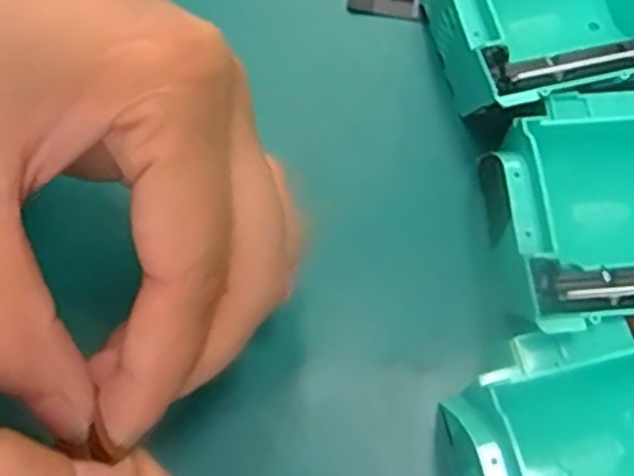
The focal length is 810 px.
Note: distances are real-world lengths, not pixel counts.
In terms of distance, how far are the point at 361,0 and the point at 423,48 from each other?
0.105ft

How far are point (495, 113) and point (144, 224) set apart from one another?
153 millimetres

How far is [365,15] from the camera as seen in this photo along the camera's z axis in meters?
0.302

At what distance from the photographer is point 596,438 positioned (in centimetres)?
23.6

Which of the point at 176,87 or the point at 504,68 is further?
the point at 504,68

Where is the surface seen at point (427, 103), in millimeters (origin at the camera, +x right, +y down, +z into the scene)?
(41, -49, 292)

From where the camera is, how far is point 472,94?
0.928 feet

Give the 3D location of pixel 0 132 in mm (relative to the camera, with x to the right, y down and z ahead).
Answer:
(-61, -21, 159)

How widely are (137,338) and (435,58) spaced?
0.171 m

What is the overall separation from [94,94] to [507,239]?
0.493 feet

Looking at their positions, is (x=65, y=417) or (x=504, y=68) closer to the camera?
(x=65, y=417)

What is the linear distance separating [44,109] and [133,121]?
0.017m

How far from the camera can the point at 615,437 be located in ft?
0.775

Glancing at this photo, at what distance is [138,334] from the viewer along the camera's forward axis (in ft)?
0.556

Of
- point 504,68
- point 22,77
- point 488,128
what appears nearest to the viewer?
point 22,77

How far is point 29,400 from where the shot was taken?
0.173 meters

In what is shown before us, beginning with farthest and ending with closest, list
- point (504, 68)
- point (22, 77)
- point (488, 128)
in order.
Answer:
1. point (488, 128)
2. point (504, 68)
3. point (22, 77)

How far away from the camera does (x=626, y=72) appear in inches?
10.04

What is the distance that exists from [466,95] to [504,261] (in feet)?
0.207

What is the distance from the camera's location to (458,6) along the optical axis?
26.3cm

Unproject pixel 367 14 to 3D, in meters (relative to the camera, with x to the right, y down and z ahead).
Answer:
(0.019, -0.085, 0.302)

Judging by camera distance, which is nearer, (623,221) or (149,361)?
(149,361)

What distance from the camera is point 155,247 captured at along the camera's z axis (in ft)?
0.543
